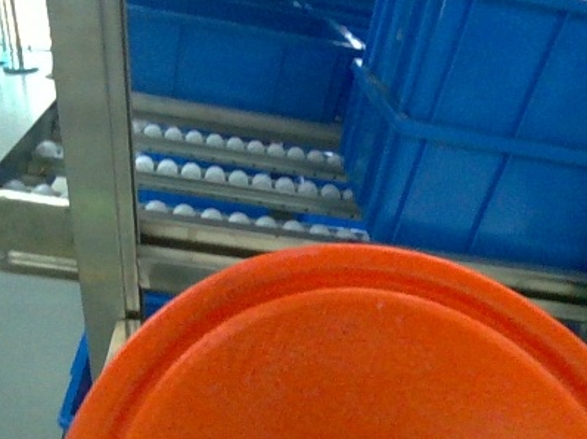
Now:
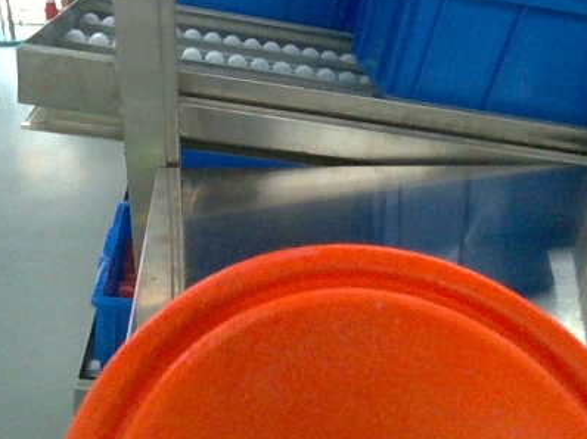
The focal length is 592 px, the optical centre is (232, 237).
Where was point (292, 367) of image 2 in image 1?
moved
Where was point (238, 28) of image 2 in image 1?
[221, 125]
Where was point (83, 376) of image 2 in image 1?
out of view
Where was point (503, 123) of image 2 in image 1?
[487, 271]
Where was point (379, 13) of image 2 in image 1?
[363, 133]
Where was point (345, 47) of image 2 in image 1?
[333, 146]
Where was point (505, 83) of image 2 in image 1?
[490, 227]
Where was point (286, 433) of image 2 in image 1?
moved
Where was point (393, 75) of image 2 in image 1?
[372, 212]
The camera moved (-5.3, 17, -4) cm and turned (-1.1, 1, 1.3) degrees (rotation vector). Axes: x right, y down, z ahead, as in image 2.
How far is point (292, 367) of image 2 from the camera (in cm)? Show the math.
Same point in image 1: it moved, so can't triangulate
Depth by eye ≈ 8.2 cm
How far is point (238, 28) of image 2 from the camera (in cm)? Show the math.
Same point in image 1: (221, 125)
Lens distortion: small
Without the rotation = (221, 125) rotated by (1.1, -1, -1.3) degrees = (208, 114)
Shift in y = 114 - 28 = 86 px
Pixels from centre = 114 - 237 = -123 px
Depth = (focal length · move down - pixels from centre · move ahead) / shift = (592 · 17 - (-123) · (-4)) / 86 = (10064 - 492) / 86 = 9572 / 86 = 111.3 cm
